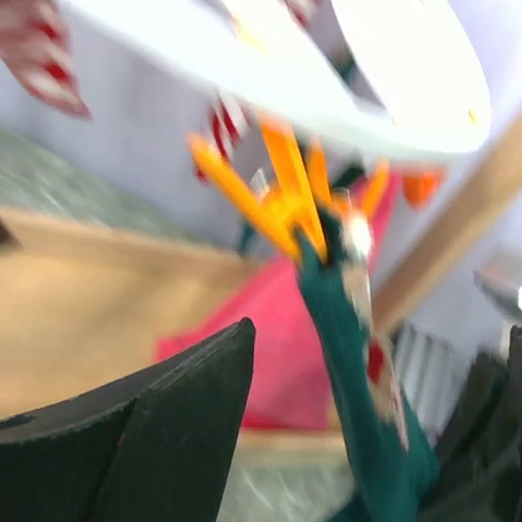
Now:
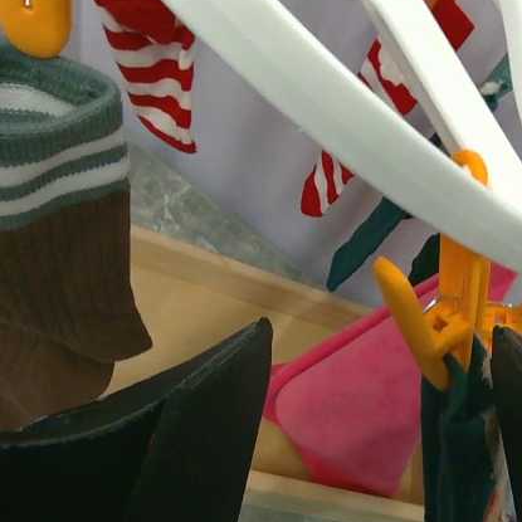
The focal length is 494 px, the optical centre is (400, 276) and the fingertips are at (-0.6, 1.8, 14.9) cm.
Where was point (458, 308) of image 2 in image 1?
[288, 184]
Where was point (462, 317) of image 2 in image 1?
[295, 192]
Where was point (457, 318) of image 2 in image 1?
[291, 194]
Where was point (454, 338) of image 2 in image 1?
[297, 214]
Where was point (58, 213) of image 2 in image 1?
out of view
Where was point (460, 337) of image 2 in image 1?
[303, 212]
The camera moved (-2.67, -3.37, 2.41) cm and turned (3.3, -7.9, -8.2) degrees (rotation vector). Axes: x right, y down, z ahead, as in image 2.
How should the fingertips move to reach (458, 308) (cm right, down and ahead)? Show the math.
Same point in image 1: (288, 184)
Lens distortion: small
With the camera's turn undone = (288, 184) rotated by (-3.3, 7.9, 8.2) degrees = (370, 205)
Shift in y = 205 - 308 = -103 px
Pixels from centre = 205 - 276 = -71 px
Depth = (focal length * move down - pixels from centre * move ahead) / shift = (494 * (-3.37) - (-71) * 2.41) / (-103) = (-1664.78 - (-171.11)) / (-103) = -1493.67 / (-103) = 14.5 cm
Right of the camera = (x - centre x) * depth / focal length = (458 - 400) * 14.5 / 494 = 1.7 cm
Down from the camera = (y - centre y) * depth / focal length = (308 - 276) * 14.5 / 494 = 0.9 cm
From the fingertips = (right, down, depth) - fingertips = (1.7, 0.9, 14.5) - (-0.6, 1.8, 14.9) = (2.3, -0.9, -0.4) cm
Between the fingers? maybe
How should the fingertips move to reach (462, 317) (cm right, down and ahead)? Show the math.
Same point in image 1: (295, 192)
Lens distortion: small
With the camera's turn undone = (295, 192) rotated by (-3.3, 7.9, 8.2) degrees = (376, 213)
Shift in y = 213 - 317 = -104 px
Pixels from centre = 213 - 276 = -63 px
Depth = (focal length * move down - pixels from centre * move ahead) / shift = (494 * (-3.37) - (-63) * 2.41) / (-104) = (-1664.78 - (-151.83)) / (-104) = -1512.95 / (-104) = 14.5 cm
Right of the camera = (x - centre x) * depth / focal length = (462 - 400) * 14.5 / 494 = 1.8 cm
Down from the camera = (y - centre y) * depth / focal length = (317 - 276) * 14.5 / 494 = 1.2 cm
From the fingertips = (right, down, depth) - fingertips = (1.8, 1.2, 14.5) - (-0.6, 1.8, 14.9) = (2.4, -0.6, -0.4) cm
Between the fingers? maybe
